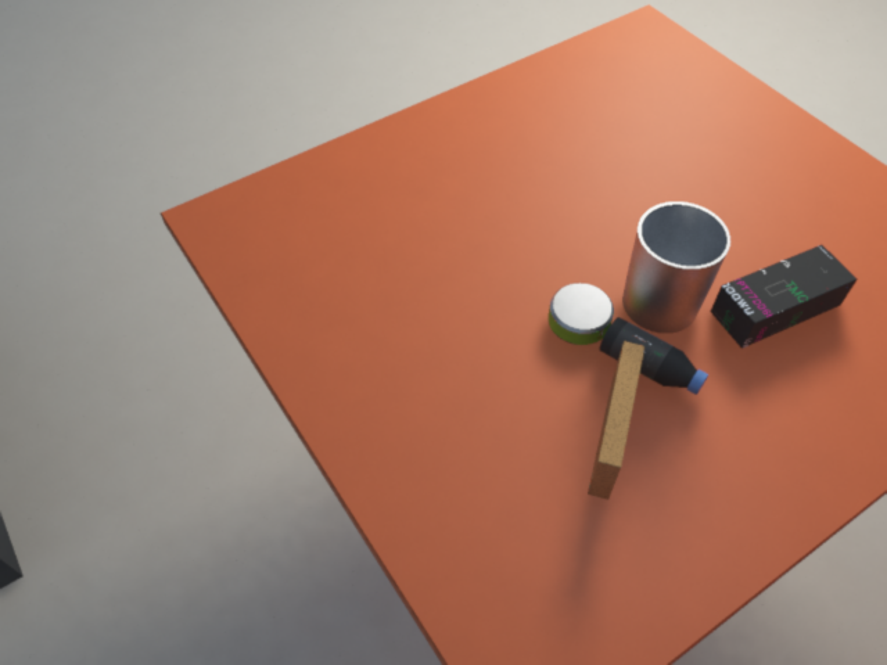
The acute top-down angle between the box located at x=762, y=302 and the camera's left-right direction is 25 degrees.
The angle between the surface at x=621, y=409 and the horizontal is 0 degrees.
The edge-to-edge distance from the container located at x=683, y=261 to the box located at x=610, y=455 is 8.9 cm.
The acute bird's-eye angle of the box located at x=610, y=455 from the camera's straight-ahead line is 18 degrees.
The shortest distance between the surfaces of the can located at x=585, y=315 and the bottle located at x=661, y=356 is 0.7 cm.
